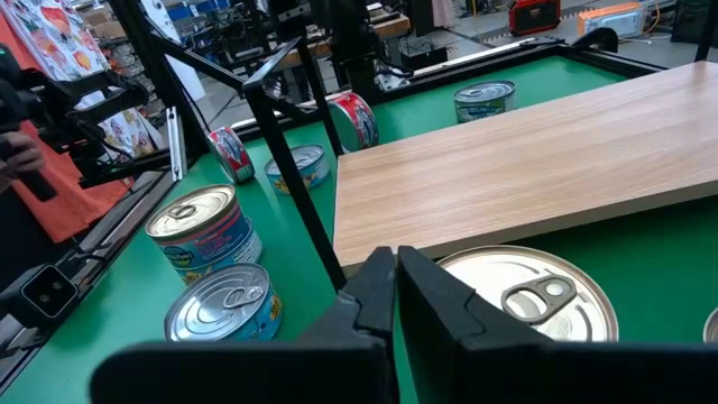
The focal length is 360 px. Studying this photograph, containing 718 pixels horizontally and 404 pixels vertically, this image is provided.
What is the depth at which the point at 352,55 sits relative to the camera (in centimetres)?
66.8

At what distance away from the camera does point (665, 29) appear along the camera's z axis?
113.97 inches

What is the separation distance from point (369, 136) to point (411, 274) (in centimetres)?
43.6

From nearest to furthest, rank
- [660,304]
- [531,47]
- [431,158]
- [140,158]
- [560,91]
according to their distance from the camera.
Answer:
[660,304], [431,158], [560,91], [531,47], [140,158]

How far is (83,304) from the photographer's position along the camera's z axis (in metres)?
0.415

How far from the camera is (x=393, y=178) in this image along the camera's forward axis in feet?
1.255

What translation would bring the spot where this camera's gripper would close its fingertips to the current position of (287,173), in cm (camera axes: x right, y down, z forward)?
(-5.3, -3.6, 11.4)

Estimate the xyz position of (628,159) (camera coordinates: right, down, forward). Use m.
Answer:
(0.225, -0.034, 0.299)

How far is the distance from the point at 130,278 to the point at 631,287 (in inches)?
19.47

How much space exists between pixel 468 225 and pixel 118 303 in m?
0.380

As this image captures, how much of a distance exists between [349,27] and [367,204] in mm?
421

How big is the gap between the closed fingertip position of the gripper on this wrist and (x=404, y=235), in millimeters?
184

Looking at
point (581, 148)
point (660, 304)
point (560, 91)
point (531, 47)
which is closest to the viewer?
point (660, 304)

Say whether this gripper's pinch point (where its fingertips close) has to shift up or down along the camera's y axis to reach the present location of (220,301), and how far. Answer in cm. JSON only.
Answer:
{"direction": "down", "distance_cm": 5.8}

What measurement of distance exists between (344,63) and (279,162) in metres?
0.512

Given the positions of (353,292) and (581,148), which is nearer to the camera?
(353,292)

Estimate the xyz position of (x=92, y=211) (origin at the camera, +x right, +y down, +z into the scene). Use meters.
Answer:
(-2.221, 0.087, 3.027)

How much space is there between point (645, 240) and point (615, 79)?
403 mm

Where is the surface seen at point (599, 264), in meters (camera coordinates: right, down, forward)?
(0.172, 0.045, 0.257)

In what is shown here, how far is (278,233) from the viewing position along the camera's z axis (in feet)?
1.407

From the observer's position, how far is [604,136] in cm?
34.1

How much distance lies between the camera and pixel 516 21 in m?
3.410

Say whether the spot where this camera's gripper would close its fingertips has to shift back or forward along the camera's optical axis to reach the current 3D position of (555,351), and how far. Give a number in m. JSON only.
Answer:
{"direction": "back", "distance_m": 0.073}

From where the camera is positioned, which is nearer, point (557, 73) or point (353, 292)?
point (353, 292)

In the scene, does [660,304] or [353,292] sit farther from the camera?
[660,304]

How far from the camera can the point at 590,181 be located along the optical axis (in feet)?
0.942

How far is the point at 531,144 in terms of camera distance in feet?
1.202
